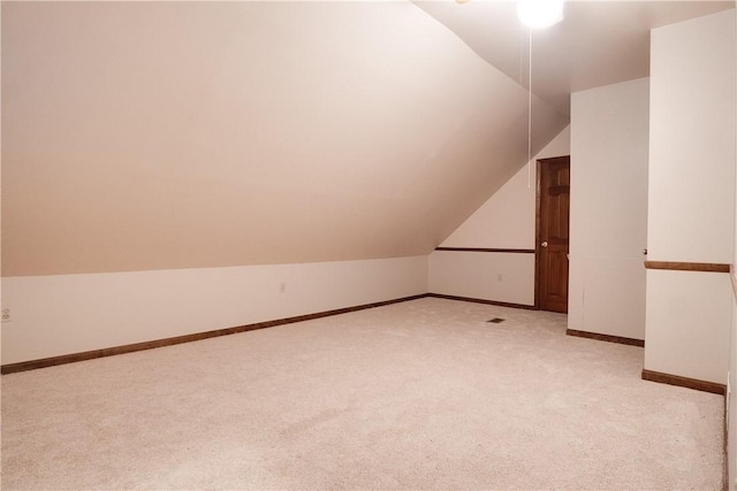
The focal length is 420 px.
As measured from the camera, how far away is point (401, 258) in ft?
21.2

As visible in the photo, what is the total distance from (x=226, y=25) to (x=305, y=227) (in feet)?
7.88

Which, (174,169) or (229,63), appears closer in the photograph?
(229,63)

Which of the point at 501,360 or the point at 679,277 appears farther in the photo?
the point at 501,360

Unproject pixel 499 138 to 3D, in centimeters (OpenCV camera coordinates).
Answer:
(153, -126, 492)

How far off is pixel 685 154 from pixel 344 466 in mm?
2981

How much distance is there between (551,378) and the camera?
9.84ft

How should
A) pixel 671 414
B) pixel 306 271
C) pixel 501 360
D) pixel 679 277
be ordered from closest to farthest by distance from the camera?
pixel 671 414 < pixel 679 277 < pixel 501 360 < pixel 306 271

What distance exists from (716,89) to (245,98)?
3149 mm

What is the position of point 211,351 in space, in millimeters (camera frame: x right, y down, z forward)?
(-1400, 943, 3736)

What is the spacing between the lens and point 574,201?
4297mm

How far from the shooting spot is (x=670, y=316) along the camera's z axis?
9.71 feet

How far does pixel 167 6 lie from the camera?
216cm

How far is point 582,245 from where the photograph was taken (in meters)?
4.29

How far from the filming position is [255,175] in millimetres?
3488

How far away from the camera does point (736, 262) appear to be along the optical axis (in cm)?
183

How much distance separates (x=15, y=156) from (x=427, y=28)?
275 centimetres

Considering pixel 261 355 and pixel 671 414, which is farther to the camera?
pixel 261 355

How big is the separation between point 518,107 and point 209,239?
3.50m

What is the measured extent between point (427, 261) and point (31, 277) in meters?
5.16

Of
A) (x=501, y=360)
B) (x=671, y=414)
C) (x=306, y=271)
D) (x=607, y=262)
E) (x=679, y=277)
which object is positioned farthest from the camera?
(x=306, y=271)

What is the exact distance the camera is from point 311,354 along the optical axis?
362 centimetres

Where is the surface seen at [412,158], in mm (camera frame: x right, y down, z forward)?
(464, -917, 4395)
